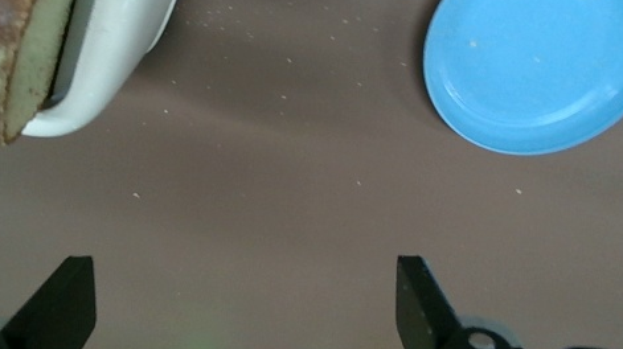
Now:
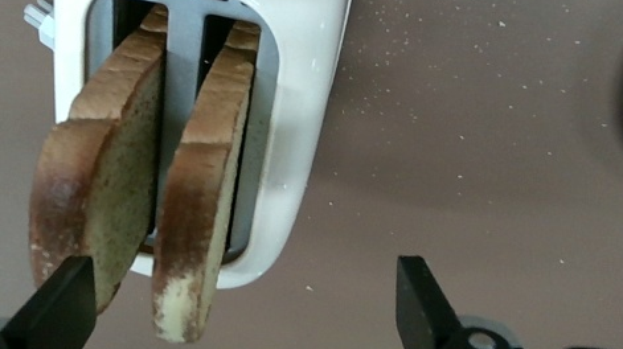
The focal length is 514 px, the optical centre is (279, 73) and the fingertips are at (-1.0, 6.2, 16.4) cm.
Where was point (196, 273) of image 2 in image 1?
[8, 51]
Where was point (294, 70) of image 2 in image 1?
out of view
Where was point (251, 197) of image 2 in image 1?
[78, 43]
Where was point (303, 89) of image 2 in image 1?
out of view
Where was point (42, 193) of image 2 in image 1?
out of view
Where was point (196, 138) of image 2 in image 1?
out of view
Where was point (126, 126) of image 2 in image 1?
out of view
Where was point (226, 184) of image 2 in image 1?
[52, 3]
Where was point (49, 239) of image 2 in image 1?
out of view
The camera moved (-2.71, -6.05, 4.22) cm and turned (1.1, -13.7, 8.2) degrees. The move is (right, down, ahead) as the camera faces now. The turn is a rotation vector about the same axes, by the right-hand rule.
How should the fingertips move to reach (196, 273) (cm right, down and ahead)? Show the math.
In image 1: (8, 51)
Lens distortion: small
Corrected for the turn = (8, 51) rotated by (-1.1, 13.7, -8.2) degrees = (150, 90)
Parallax in y = 90 - 273 = -183 px
Pixels from centre = 90 - 73 = 17 px
Depth = (focal length * move down - pixels from centre * move ahead) / parallax = (514 * (-6.05) - 17 * 4.22) / (-183) = (-3109.7 - 71.74) / (-183) = -3181.44 / (-183) = 17.4 cm
Right of the camera = (x - centre x) * depth / focal length = (196 - 279) * 17.4 / 514 = -2.8 cm
Down from the camera = (y - centre y) * depth / focal length = (273 - 73) * 17.4 / 514 = 6.8 cm
Offset = (right, down, depth) - fingertips = (-2.8, 6.8, 17.4) - (-1.0, 6.2, 16.4) = (-1.8, 0.6, 1.0) cm
Would the fingertips close on that exact spot? maybe
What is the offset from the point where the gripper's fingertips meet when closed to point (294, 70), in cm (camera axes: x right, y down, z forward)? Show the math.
In image 1: out of view, so can't triangulate
Depth by eye ≈ 22.0 cm
Right of the camera = (x - centre x) * depth / focal length = (294 - 279) * 22.0 / 514 = 0.6 cm
Down from the camera = (y - centre y) * depth / focal length = (70 - 73) * 22.0 / 514 = -0.1 cm
Offset = (right, down, depth) - fingertips = (0.6, -0.1, 22.0) - (-1.0, 6.2, 16.4) = (1.6, -6.3, 5.6) cm
Would the fingertips close on that exact spot? no
